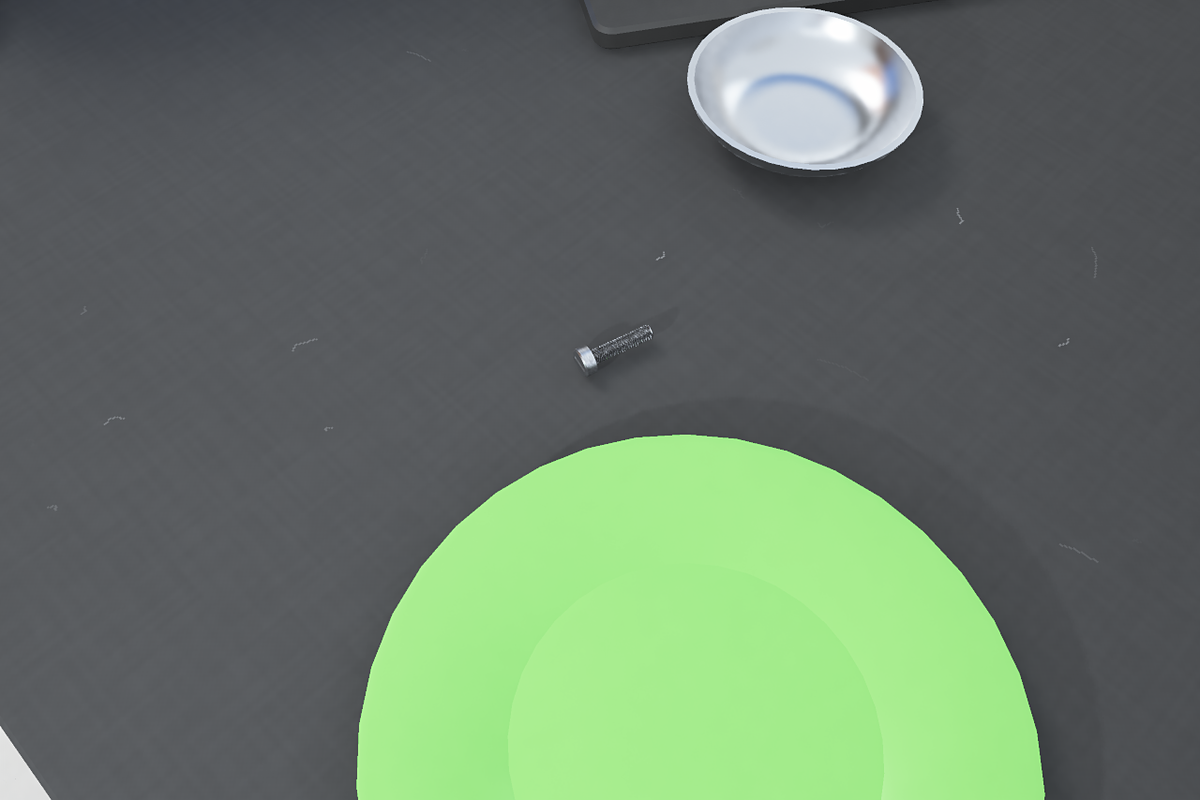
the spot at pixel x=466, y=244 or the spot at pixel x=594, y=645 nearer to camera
spot at pixel x=594, y=645
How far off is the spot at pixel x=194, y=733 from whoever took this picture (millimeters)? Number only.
319
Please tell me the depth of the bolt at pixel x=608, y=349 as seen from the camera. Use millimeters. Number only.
388
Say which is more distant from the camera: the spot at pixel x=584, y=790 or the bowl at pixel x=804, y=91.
bowl at pixel x=804, y=91
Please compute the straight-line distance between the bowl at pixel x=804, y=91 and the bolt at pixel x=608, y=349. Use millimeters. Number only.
171
